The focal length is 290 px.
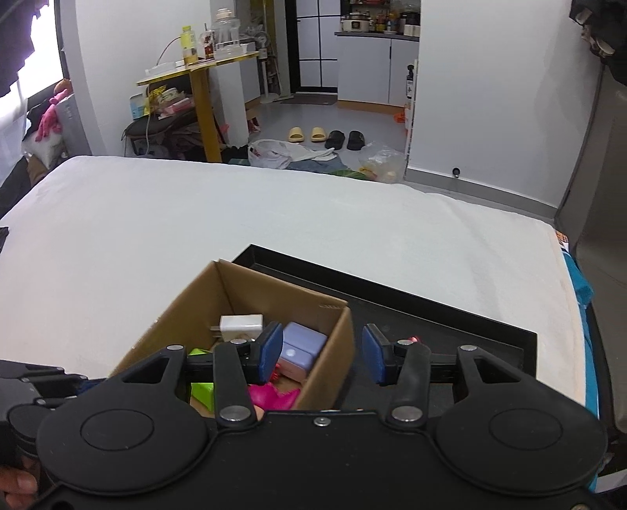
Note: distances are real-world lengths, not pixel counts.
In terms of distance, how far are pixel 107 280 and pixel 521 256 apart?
0.653 meters

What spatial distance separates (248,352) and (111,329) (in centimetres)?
33.6

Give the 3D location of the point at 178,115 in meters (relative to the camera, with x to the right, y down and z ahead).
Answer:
(-0.687, -0.697, 1.160)

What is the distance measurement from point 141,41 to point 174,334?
1.723m

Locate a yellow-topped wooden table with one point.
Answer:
(200, 71)

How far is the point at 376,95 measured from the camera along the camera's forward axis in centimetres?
209.5

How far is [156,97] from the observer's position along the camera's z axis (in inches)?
46.04

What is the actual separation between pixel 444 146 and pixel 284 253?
1.140m

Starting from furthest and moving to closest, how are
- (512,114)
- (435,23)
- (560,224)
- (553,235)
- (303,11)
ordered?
(303,11), (560,224), (512,114), (435,23), (553,235)

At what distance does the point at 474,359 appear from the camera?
0.078 metres

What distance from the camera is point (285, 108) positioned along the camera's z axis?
2.315 metres

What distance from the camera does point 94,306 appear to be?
13.14 inches

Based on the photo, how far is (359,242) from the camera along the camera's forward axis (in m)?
0.422

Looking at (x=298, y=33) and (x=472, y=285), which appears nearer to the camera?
(x=472, y=285)

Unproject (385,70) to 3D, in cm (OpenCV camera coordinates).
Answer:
(50.3, -149.8, 191.5)

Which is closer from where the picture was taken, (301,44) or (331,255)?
(331,255)

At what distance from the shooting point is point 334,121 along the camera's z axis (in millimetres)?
1997

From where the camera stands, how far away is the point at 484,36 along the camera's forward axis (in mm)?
773
